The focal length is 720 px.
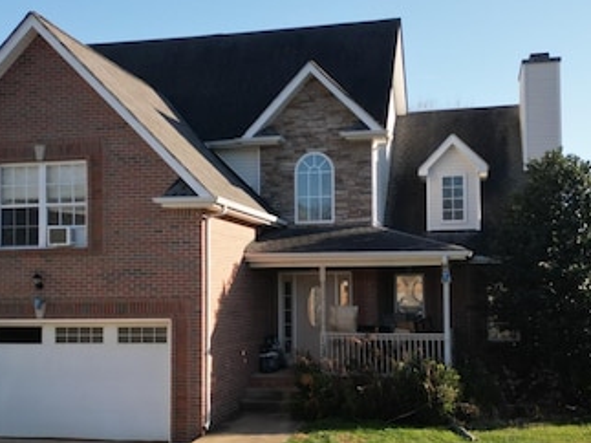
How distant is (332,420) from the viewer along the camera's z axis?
1243 cm

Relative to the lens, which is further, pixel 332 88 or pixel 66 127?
pixel 332 88

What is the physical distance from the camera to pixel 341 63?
20.2 metres

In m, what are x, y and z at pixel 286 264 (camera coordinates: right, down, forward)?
(-0.19, 0.87, 14.57)

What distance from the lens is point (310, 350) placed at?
16.6m

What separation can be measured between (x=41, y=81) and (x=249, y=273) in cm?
547

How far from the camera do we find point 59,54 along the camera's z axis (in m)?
13.2

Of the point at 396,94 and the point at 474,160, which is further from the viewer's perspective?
the point at 396,94

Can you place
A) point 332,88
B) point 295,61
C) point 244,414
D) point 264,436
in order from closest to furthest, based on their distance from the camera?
point 264,436 → point 244,414 → point 332,88 → point 295,61

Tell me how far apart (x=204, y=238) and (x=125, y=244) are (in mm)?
1439

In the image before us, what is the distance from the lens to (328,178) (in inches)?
676

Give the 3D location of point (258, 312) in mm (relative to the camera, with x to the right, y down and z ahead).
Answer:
(-790, 1956, 15495)

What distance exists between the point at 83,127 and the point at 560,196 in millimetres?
9756

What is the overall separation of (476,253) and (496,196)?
279 centimetres

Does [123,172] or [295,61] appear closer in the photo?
[123,172]

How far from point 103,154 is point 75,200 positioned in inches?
40.2

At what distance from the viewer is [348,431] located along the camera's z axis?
38.0ft

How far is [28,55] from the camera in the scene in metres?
13.4

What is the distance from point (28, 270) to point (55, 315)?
99 cm

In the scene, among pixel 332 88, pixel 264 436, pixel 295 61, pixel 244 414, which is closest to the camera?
pixel 264 436

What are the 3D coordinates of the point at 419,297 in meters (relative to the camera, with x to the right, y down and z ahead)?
(2.93, 1.80, 17.06)

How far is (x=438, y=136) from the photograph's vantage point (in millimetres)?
20854

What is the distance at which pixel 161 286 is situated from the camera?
40.5 ft
